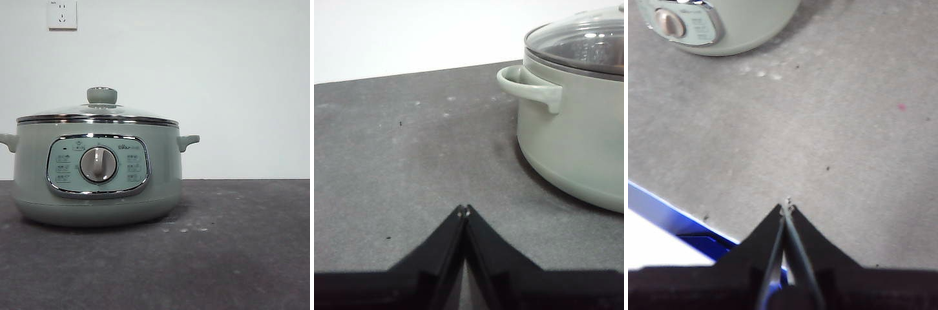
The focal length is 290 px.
> Say the depth of the spot at [508, 122]. (in centimetres) Just the number.
46
> Estimate depth: the spot at [366, 127]. (in centimetres) Just the number.
48
> Which is closer to the camera if you compare the spot at [391, 257] and the spot at [501, 56]?
spot at [391, 257]
> Is the spot at [346, 256] less than 36 cm from the camera? Return a boolean.
True
> How far from the camera would you say the spot at [344, 54] is (centimetres)? Just the number.
67
